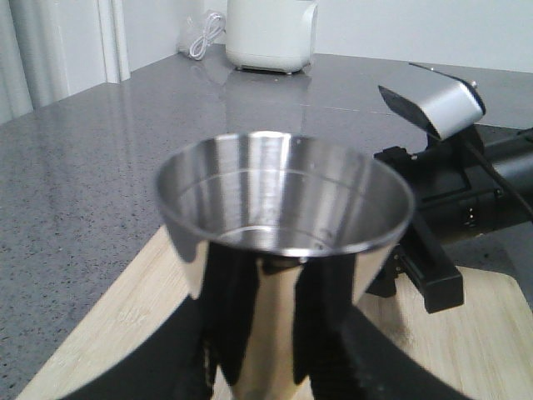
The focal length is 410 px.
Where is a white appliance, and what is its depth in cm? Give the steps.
Location: (272, 34)
Edges: (226, 37), (314, 37)
Span in the image = 314 - 226 = 88 px
Real span ≈ 20.6 cm
Depth = focal length × real span / span in the image = 410 × 20.6 / 88 = 96.0 cm
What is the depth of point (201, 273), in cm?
7.2
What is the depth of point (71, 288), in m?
0.295
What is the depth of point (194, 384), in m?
0.073
